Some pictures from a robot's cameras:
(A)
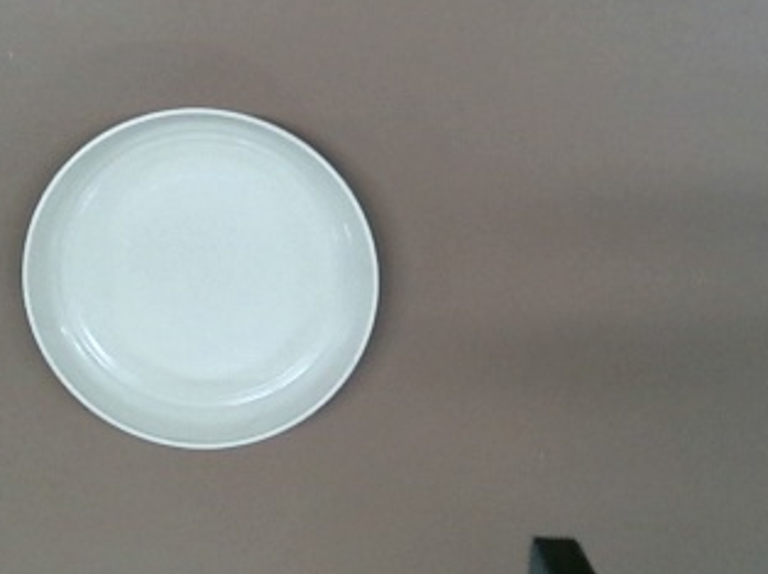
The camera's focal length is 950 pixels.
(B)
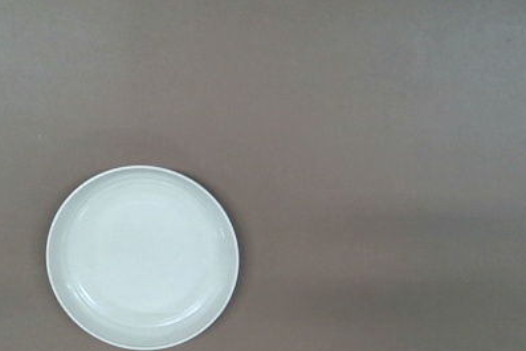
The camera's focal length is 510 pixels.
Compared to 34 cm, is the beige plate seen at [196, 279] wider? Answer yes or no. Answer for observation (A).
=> no
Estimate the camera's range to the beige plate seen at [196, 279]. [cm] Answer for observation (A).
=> 55 cm
